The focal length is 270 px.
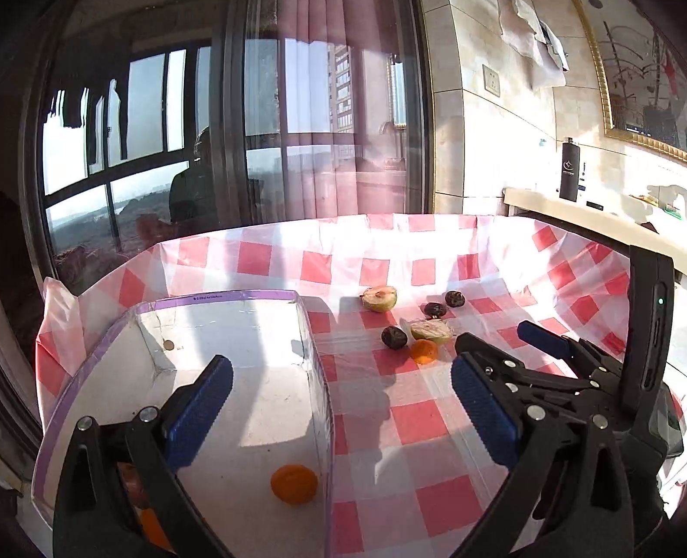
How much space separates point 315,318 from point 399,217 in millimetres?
240

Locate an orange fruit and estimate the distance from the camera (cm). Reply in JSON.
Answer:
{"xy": [294, 483], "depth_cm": 17.6}

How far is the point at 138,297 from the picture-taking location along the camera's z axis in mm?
319

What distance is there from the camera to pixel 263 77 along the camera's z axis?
1.465 ft

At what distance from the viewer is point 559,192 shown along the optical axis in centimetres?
62.8

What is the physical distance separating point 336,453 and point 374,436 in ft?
0.150

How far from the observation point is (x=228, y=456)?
8.71 inches

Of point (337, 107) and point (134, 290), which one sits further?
point (337, 107)

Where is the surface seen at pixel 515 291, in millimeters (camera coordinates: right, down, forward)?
(389, 26, 518)

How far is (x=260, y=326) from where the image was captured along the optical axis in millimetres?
333

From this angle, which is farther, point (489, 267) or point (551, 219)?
point (551, 219)

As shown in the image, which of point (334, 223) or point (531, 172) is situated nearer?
point (334, 223)

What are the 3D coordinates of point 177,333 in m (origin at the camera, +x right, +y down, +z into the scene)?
(-0.233, 0.075, 0.317)

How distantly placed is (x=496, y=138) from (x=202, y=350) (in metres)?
0.893

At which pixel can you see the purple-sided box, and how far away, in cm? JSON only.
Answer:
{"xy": [214, 310], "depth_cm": 31.8}

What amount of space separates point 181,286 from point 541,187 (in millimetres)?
986

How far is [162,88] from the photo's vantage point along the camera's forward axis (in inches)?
14.88

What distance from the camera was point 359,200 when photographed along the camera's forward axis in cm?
76.6

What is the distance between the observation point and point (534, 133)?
73.2cm
